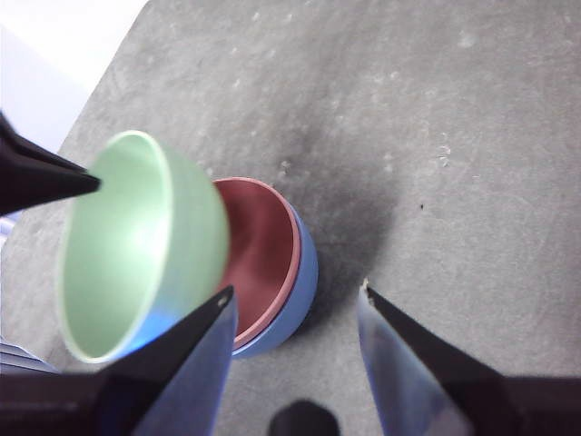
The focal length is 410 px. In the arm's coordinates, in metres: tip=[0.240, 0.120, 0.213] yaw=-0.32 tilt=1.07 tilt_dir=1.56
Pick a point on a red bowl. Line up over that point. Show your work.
Red bowl: at (262, 244)
Spot straight below the gripper: (439, 410)
Error right in the image ≈ -0.132 m
Error up in the image ≈ 0.152 m
Image right, in the arm's axes = (cos(yaw), sin(yaw)) = (cos(-0.32), sin(-0.32)) = (0.949, -0.315)
Image up, in the arm's axes = (-sin(yaw), cos(yaw)) = (0.315, 0.949)
Move = error right * image right + error up * image up = -0.132 * (0.949, -0.315) + 0.152 * (0.315, 0.949) = (-0.077, 0.186) m
New position = tip + move = (0.240, 0.120) + (-0.077, 0.186) = (0.163, 0.306) m
Distance to move = sqrt((-0.077)^2 + 0.186^2) = 0.201 m
Lined up before the move (within 0.02 m)? 0.201 >= 0.02, so no
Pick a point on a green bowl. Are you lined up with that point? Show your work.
Green bowl: at (137, 241)
Spot straight below the gripper: (439, 410)
Error right in the image ≈ -0.191 m
Error up in the image ≈ 0.121 m
Image right, in the arm's axes = (cos(yaw), sin(yaw)) = (cos(-0.32), sin(-0.32)) = (0.949, -0.315)
Image up, in the arm's axes = (-sin(yaw), cos(yaw)) = (0.315, 0.949)
Move = error right * image right + error up * image up = -0.191 * (0.949, -0.315) + 0.121 * (0.315, 0.949) = (-0.143, 0.175) m
New position = tip + move = (0.240, 0.120) + (-0.143, 0.175) = (0.097, 0.295) m
Distance to move = sqrt((-0.143)^2 + 0.175^2) = 0.226 m
Lined up (within 0.02 m)? 0.226 >= 0.02, so no
